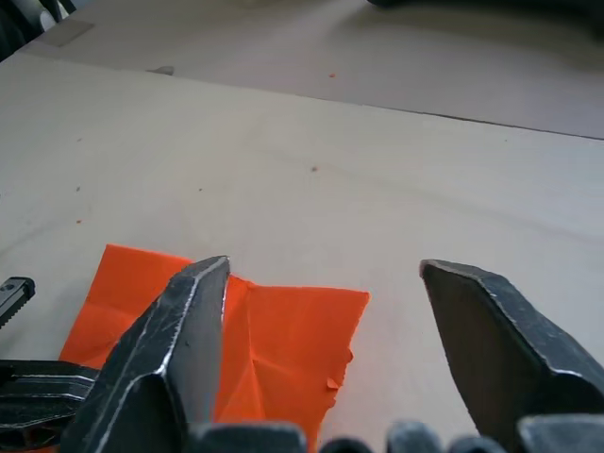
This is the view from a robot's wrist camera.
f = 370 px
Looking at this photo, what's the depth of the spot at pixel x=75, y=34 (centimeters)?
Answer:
The depth is 46.7 cm.
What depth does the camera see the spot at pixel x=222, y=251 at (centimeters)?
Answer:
Roughly 19.4 cm.
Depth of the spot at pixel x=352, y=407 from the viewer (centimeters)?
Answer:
The camera is 13.3 cm from the spot at pixel x=352, y=407.
